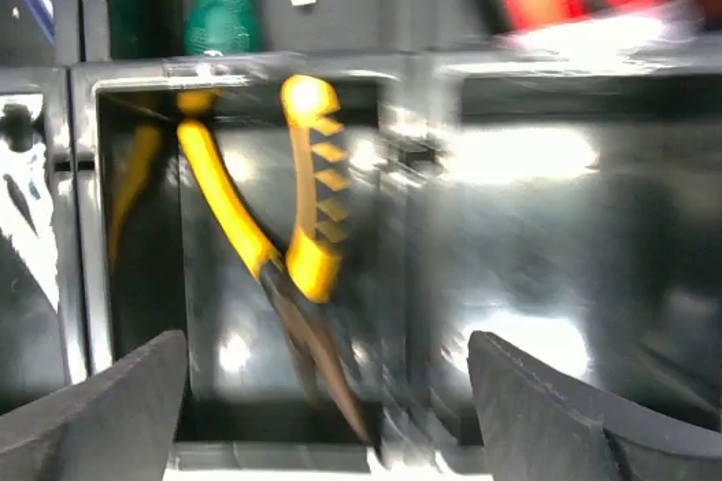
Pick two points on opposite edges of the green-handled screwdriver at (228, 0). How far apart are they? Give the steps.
True size ≈ 2.5 cm
Edges: (195, 0), (254, 0)
Size in pixels = 254 − 195 = 59 px
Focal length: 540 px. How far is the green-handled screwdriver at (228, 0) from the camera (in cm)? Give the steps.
Distance from the camera = focal length × true size ÷ size in pixels = 540 × 2.5 ÷ 59 = 22.9 cm
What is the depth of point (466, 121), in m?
0.25
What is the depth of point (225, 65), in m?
0.18
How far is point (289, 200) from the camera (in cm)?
25.9
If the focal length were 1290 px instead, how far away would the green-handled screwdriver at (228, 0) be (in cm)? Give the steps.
Distance from the camera = focal length × true size ÷ size in pixels = 1290 × 2.5 ÷ 59 = 54.7 cm
